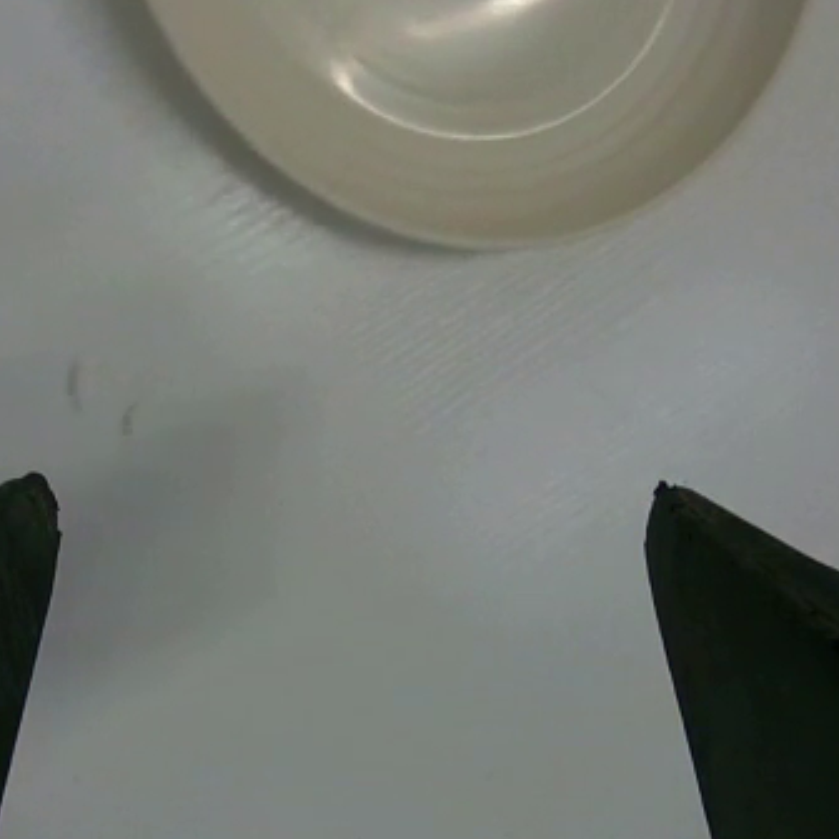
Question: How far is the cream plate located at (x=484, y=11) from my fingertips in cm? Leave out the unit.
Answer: 17.3

